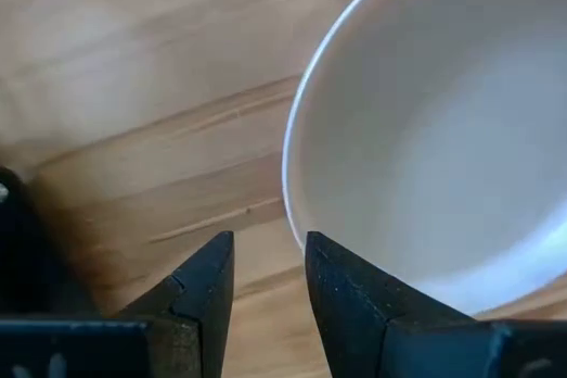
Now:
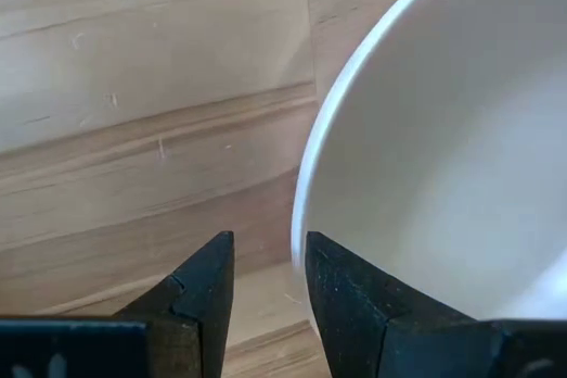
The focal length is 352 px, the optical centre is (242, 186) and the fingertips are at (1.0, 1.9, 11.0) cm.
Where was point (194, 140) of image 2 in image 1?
[260, 110]
